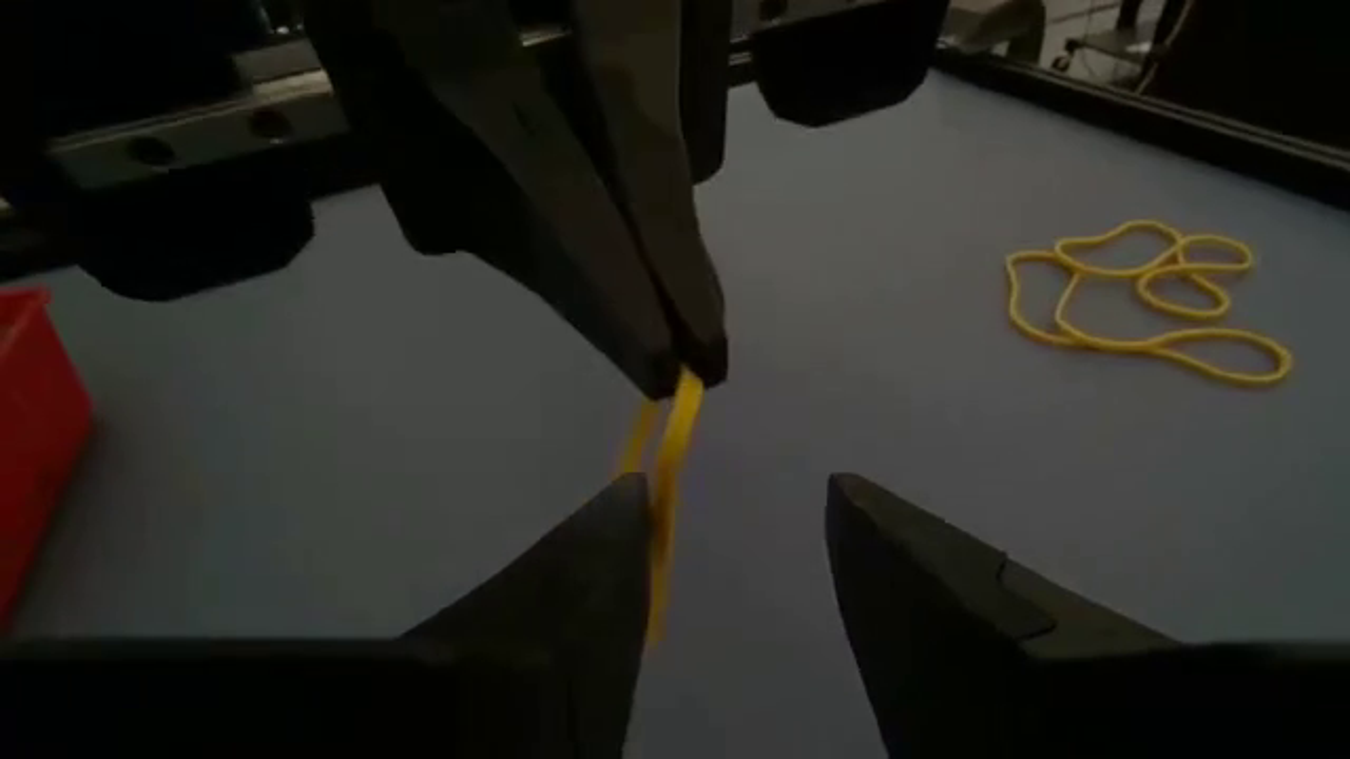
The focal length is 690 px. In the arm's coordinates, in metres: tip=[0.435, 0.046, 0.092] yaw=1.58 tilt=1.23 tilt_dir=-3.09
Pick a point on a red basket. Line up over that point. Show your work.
Red basket: at (45, 399)
Going straight down, the gripper lands: below the image
Offset right in the image ≈ -0.266 m
Offset up in the image ≈ 0.126 m
Image right, in the arm's axes = (cos(yaw), sin(yaw)) = (cos(1.58), sin(1.58)) = (-0.009, 1.000)
Image up, in the arm's axes = (-sin(yaw), cos(yaw)) = (-1.000, -0.009)
Move = offset right × image right + offset up × image up = -0.266 × (-0.009, 1.000) + 0.126 × (-1.000, -0.009) = (-0.124, -0.267) m
Target = tip + move = (0.435, 0.046) + (-0.124, -0.267) = (0.311, -0.221) m
Length of the move = √((-0.124)² + (-0.267)²) = 0.294 m
Lined up to begin with (within 0.02 m)? 0.294 ≥ 0.02, so no
